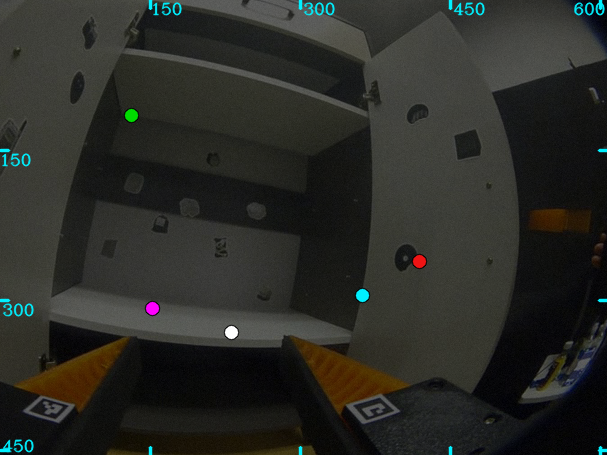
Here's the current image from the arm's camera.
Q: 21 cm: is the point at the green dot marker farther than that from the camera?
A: Yes
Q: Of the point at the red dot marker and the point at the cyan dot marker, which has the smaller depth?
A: The point at the red dot marker
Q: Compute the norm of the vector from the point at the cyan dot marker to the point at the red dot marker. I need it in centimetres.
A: 13.4 cm
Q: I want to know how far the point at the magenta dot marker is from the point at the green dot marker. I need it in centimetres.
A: 48.6 cm
